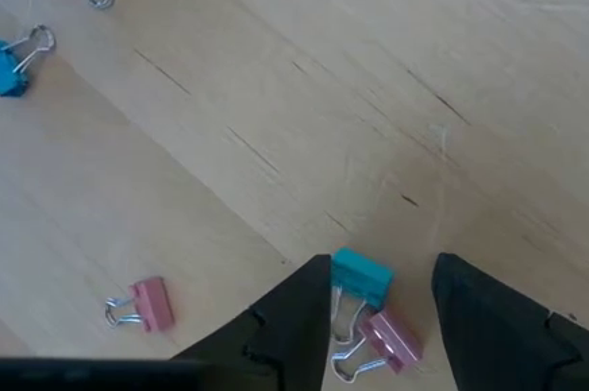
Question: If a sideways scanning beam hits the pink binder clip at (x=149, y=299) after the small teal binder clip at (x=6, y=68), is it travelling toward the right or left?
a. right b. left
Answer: a

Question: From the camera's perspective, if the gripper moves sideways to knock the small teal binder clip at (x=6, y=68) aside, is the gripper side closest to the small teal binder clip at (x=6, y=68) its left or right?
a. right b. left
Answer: b

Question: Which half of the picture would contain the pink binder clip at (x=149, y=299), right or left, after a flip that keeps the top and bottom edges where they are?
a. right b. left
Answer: a

